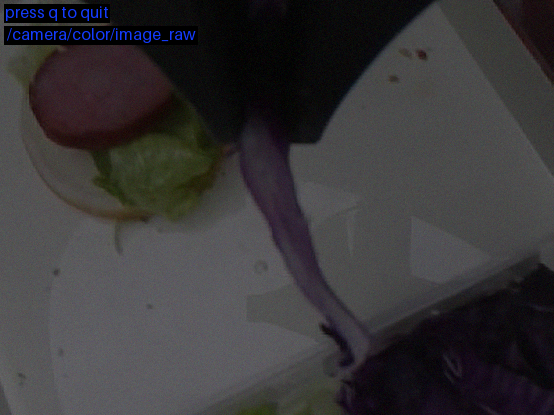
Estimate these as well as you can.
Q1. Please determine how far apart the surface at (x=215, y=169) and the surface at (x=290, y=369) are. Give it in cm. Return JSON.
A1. {"result_cm": 8.4}

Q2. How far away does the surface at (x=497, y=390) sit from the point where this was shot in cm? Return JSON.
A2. {"result_cm": 21.0}

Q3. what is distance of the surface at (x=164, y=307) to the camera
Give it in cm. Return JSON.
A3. {"result_cm": 25.9}

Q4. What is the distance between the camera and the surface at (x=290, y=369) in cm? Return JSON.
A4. {"result_cm": 24.4}

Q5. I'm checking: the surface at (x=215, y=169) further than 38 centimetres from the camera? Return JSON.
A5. {"result": false}

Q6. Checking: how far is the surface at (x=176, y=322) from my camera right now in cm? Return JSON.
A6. {"result_cm": 25.6}

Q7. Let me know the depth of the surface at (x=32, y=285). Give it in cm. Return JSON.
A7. {"result_cm": 27.0}

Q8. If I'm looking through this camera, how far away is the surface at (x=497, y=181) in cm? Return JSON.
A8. {"result_cm": 25.5}

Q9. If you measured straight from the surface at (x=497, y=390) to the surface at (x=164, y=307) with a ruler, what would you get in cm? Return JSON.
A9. {"result_cm": 12.9}

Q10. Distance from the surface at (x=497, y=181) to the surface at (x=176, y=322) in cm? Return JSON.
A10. {"result_cm": 13.9}

